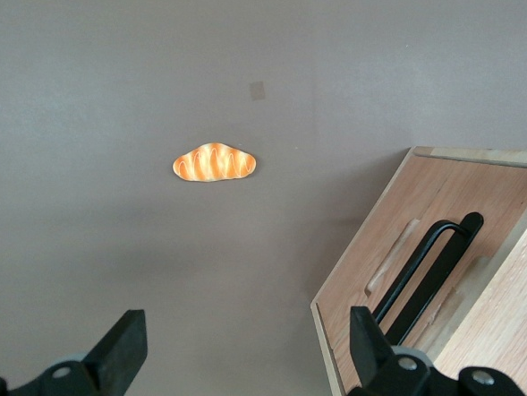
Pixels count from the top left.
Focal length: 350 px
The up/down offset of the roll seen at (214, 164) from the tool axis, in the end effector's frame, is 0.7 inches up.
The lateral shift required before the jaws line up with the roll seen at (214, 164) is 3.2 inches to the left.
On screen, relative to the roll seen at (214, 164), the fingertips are lower.
